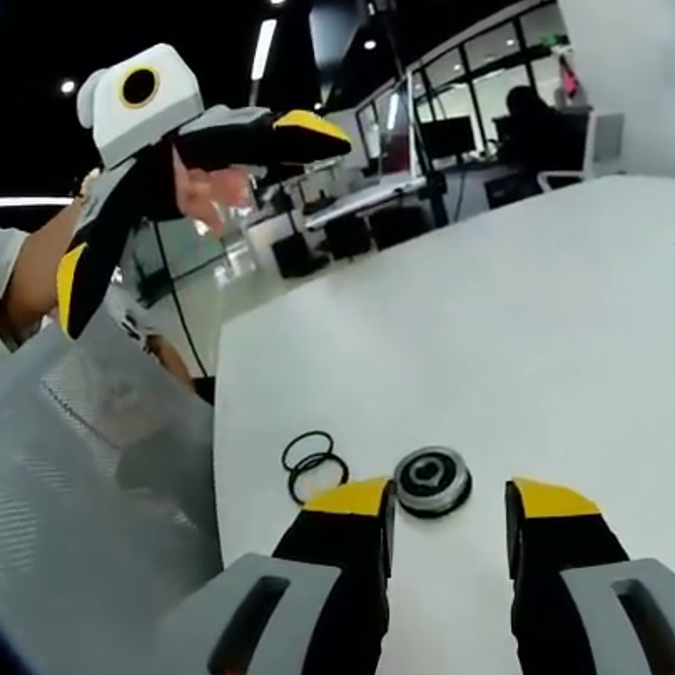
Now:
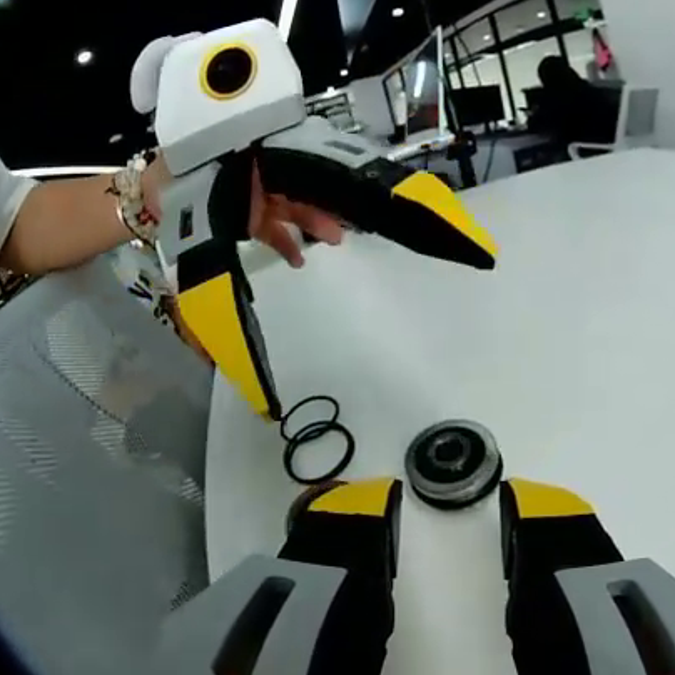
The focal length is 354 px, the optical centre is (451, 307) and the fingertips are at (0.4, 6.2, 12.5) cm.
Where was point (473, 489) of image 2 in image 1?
[448, 501]
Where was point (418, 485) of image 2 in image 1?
[403, 498]
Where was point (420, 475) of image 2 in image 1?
[404, 490]
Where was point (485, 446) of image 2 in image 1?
[456, 469]
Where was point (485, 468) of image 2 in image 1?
[456, 486]
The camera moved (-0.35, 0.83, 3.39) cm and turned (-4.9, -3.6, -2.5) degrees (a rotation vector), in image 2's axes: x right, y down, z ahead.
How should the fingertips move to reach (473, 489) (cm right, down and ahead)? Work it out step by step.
Same point in image 1: (448, 501)
Lens distortion: too large to triangulate
Estimated depth ≈ 13.0 cm
Right of the camera ≈ 0.9 cm
Down from the camera ≈ 7.4 cm
Offset = (right, down, depth) − fingertips = (0.9, 7.4, 13.0) − (0.4, 6.2, 12.5) = (0.5, 1.2, 0.5) cm
Would closing now pinch that exact spot? maybe
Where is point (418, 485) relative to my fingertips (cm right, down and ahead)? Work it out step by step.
Same point in image 1: (403, 498)
Lens distortion: too large to triangulate
Estimated depth ≈ 13.6 cm
Right of the camera ≈ -1.4 cm
Down from the camera ≈ 7.5 cm
Offset = (right, down, depth) − fingertips = (-1.4, 7.5, 13.6) − (0.4, 6.2, 12.5) = (-1.8, 1.3, 1.1) cm
Would closing now pinch that exact spot? maybe
